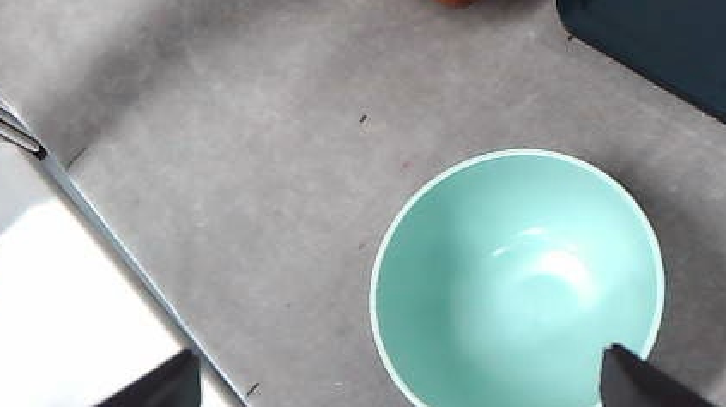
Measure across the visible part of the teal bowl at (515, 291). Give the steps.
Actual size ~ 11.8 cm
Opposite edges: (416, 405), (613, 181)
Size in the image = sqrt((613 - 416)**2 + (405 - 181)**2) = 298 px
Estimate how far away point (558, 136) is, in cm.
39.0
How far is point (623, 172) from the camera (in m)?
0.37
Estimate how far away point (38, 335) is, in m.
0.47
